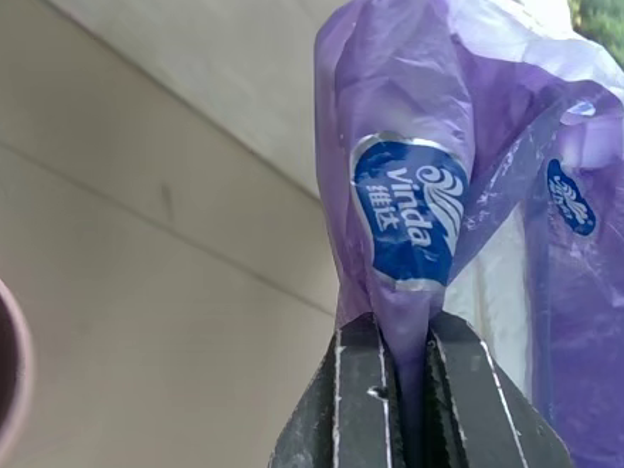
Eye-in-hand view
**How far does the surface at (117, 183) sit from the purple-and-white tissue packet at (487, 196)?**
24.5 cm

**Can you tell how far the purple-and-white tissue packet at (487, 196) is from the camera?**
12.0 cm

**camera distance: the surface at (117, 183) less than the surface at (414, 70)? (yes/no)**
no

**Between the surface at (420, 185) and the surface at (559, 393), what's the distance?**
7.0 cm

